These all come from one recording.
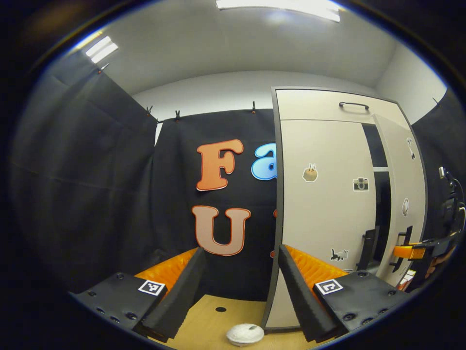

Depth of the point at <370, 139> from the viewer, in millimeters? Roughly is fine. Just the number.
307
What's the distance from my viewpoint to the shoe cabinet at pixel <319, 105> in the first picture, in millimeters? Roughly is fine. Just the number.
382
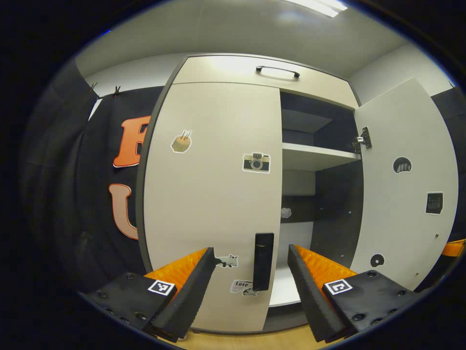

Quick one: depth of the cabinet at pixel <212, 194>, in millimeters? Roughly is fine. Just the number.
265
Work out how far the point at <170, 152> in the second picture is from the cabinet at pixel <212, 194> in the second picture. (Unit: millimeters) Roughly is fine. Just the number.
120
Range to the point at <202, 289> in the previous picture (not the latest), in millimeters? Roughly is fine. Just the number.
748
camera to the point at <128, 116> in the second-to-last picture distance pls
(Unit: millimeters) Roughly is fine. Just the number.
629
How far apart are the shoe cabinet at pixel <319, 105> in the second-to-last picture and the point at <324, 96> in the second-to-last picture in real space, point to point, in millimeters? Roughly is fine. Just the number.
61
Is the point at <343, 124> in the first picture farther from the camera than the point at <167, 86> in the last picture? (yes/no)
yes
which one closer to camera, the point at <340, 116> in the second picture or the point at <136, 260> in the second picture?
point at <340, 116> in the second picture
